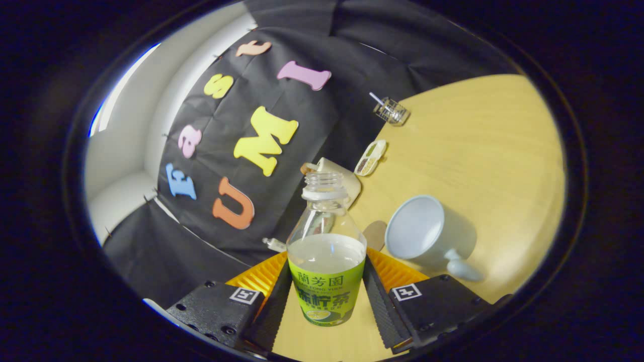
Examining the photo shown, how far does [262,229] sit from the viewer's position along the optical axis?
905 millimetres

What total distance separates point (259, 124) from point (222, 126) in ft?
0.904

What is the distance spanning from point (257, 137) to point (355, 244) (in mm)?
858

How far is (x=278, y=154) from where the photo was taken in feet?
2.631

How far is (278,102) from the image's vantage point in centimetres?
72.9

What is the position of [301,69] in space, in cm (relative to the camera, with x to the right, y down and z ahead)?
(-13.9, -72.1, 65.3)

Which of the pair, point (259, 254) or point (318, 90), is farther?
point (259, 254)

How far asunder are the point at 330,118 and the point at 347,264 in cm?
76.7

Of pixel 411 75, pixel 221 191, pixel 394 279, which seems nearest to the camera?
pixel 394 279

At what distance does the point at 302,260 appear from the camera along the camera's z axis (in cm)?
9.9

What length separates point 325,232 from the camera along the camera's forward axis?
0.106 m

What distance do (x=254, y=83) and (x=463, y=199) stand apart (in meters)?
1.077

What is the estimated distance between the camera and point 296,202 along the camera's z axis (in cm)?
85.3

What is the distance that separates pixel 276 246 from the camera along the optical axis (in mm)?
624

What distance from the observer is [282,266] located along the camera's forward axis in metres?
0.106

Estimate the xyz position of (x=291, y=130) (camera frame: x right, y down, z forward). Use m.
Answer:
(-0.177, -0.309, 0.765)
